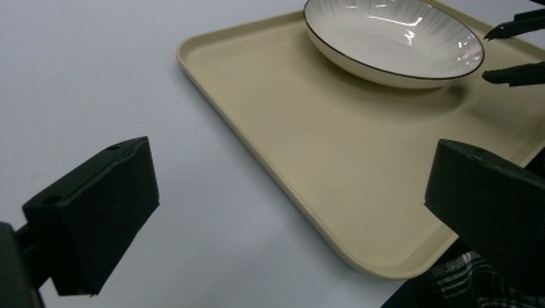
Q1. Tell which is farther away: the spot at (x=16, y=130) or the spot at (x=121, y=263).
A1. the spot at (x=16, y=130)

Q2. In this picture, how far from the camera is the tray near (x=309, y=140)?
A2. 21.2 centimeters

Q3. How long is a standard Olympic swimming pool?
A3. A standard Olympic swimming pool is 50 metres long.

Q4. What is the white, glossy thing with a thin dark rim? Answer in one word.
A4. Bowl

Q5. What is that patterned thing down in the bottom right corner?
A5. Checked fabric

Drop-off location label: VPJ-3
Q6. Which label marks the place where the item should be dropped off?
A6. The item should go to the location labelled VPJ-3.

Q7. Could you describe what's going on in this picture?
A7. A beige tray holding a shallow dish sits on a pale, smooth surface. Dark gripper parts reach in from the left and right edges, and more dark fingers are visible near the dish. A bit of checked fabric shows in the lower right corner.

